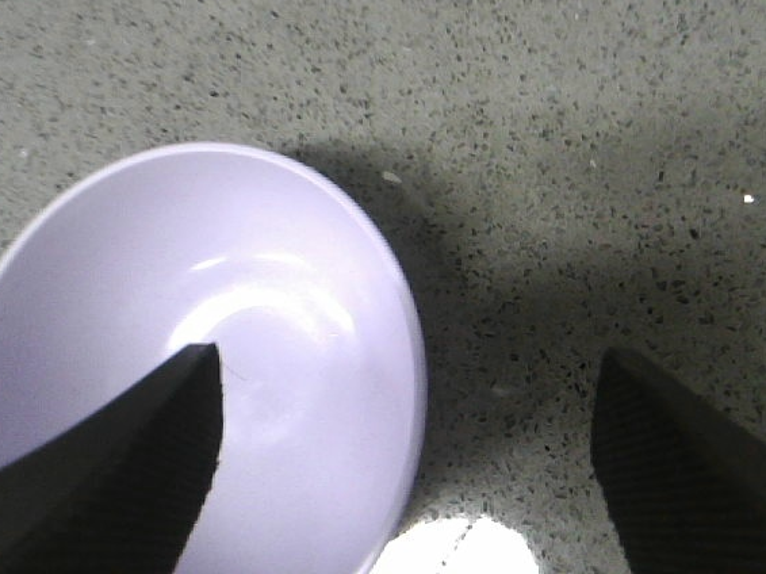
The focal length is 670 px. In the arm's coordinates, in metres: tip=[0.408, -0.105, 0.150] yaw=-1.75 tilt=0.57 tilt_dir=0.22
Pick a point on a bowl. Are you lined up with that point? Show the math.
Bowl: pixel (192, 243)
Where the gripper would land: (479, 366)
Offset right in the picture ≈ -0.091 m
Offset up in the picture ≈ 0.038 m
Picture right, in the arm's axes = (cos(yaw), sin(yaw)) = (cos(-1.75), sin(-1.75)) = (-0.178, -0.984)
Picture up, in the arm's axes = (-sin(yaw), cos(yaw)) = (0.984, -0.178)
Move = offset right × picture right + offset up × picture up = -0.091 × (-0.178, -0.984) + 0.038 × (0.984, -0.178) = (0.054, 0.083) m
Goal = tip + move = (0.408, -0.105) + (0.054, 0.083) = (0.462, -0.022) m
Length of the move = √(0.054² + 0.083²) = 0.099 m
Lined up (within 0.02 m)? 0.099 ≥ 0.02, so no
